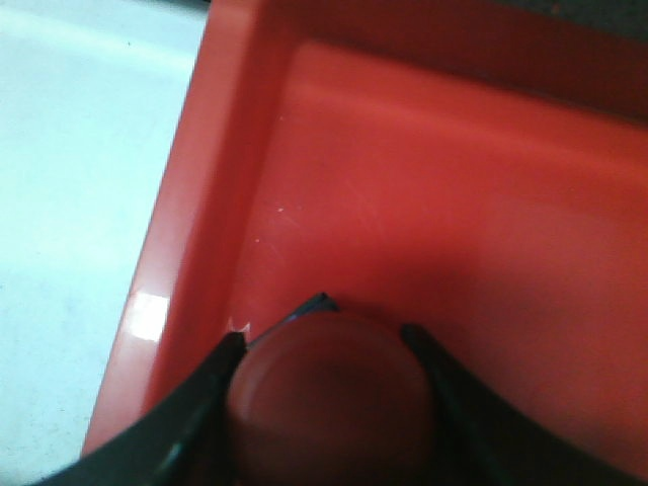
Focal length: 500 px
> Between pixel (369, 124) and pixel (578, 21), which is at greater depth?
pixel (369, 124)
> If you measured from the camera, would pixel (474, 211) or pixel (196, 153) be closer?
pixel (196, 153)
